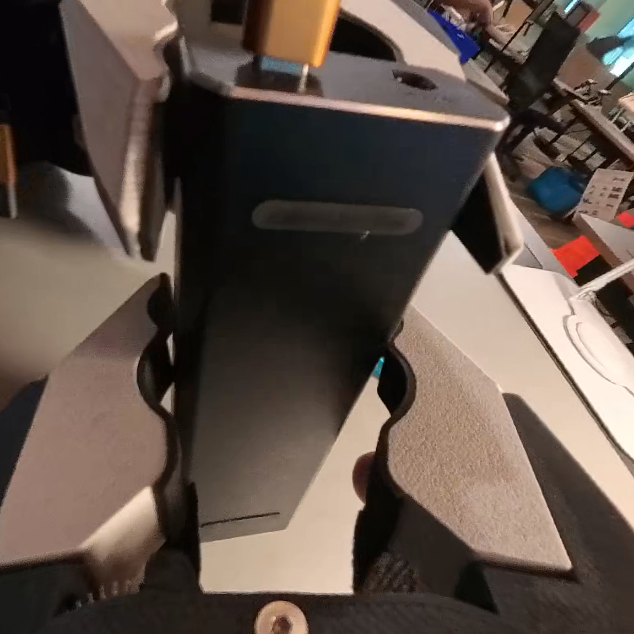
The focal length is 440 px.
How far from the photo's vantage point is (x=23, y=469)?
6.9cm

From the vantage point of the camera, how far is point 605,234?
1.655 m

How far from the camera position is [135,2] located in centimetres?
8.7

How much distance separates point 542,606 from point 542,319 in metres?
0.458

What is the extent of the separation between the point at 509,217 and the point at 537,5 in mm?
5198

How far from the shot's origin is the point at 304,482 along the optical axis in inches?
5.58

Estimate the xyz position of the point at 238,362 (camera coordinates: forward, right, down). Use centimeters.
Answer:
(9.5, -1.8, 1.0)

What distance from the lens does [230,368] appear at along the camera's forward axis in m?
0.096

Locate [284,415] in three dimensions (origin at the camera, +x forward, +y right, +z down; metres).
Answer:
(0.113, -0.009, 0.026)

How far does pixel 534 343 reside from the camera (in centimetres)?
43.7

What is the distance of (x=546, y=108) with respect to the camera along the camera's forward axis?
156.65 inches

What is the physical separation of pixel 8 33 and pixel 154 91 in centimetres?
18.6

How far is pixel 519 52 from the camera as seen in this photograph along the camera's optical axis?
4.436 m

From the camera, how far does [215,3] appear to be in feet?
0.430

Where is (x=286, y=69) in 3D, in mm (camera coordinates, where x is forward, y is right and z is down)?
(65, -5, -36)
